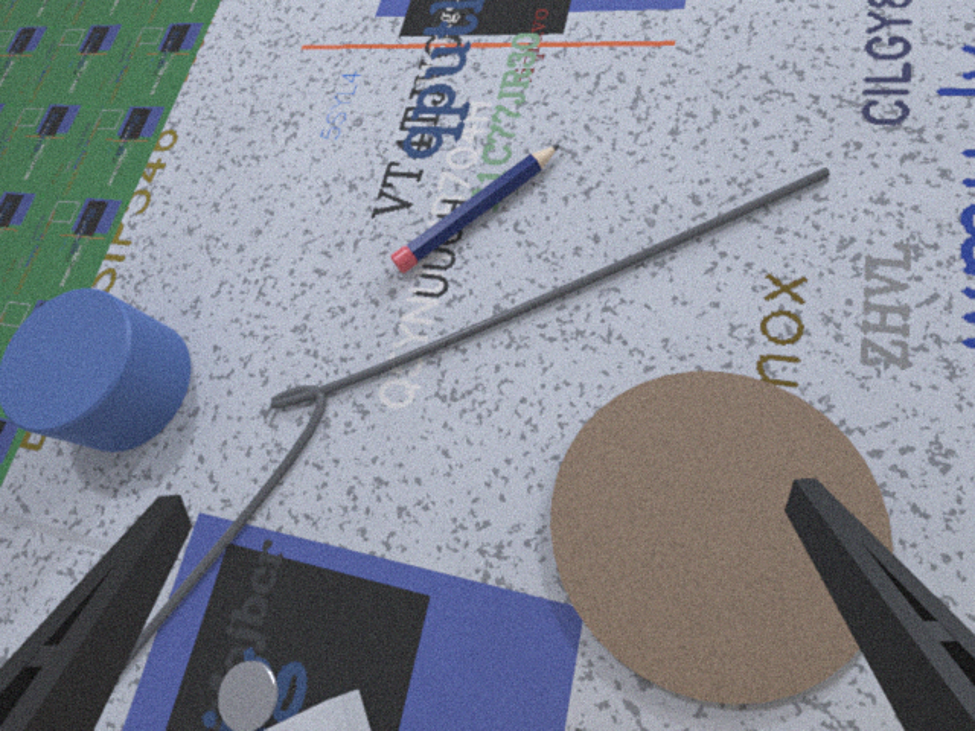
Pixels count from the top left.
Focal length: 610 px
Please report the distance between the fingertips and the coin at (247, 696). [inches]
Roughly 6.7 inches
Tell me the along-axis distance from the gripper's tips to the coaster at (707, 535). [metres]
Roughly 0.066 metres
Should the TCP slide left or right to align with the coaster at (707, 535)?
Right
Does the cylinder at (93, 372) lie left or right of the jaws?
Left
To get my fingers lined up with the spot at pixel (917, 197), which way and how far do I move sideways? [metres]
Right by 0.158 metres
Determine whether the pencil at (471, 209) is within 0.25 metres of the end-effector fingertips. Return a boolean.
True
